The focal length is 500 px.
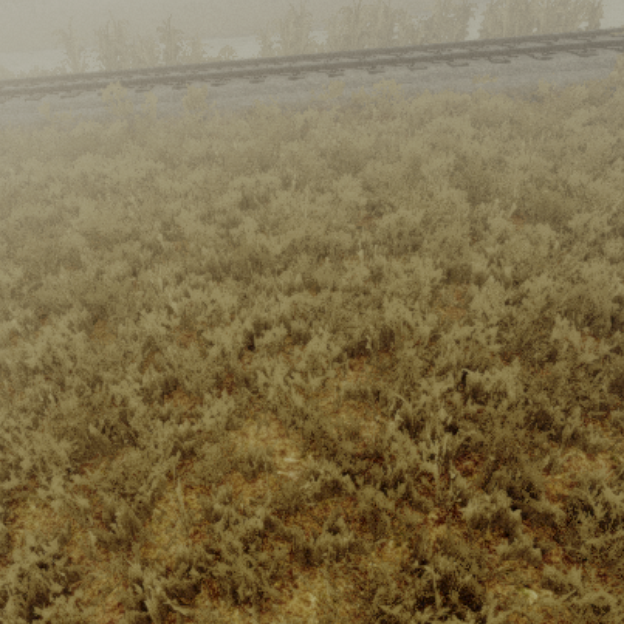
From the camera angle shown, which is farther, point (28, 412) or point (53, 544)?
point (28, 412)

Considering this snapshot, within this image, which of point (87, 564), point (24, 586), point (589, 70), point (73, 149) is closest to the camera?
point (24, 586)

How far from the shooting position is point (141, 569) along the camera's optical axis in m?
3.18

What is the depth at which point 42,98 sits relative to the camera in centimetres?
1329

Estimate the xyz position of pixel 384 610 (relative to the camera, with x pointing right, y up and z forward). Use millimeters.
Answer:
(435, -1801, 2848)

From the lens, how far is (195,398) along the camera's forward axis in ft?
15.6

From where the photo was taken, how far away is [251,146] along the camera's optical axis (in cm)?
1018

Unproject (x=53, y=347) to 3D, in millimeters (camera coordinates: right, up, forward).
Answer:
(-2548, -350, 4581)

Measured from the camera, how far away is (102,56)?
17.0m

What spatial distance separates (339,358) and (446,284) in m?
2.10

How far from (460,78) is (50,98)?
34.1 feet

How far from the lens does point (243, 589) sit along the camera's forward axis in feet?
9.04

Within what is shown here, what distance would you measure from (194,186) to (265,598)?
6.82 m

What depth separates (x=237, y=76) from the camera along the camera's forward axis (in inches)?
538

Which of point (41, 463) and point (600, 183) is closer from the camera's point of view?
point (41, 463)

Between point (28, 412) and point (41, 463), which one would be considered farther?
point (28, 412)

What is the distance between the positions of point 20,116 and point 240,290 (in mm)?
10425

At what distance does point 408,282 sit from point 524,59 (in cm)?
1063

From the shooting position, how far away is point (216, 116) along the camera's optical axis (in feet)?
37.8

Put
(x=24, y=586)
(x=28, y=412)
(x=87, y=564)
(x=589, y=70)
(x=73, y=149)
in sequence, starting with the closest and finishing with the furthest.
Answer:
(x=24, y=586) → (x=87, y=564) → (x=28, y=412) → (x=73, y=149) → (x=589, y=70)

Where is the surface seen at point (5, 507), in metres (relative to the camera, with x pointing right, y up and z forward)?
(-2.29, -1.45, 3.29)

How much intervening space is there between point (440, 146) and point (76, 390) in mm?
7396

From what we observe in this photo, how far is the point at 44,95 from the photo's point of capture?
13414 mm
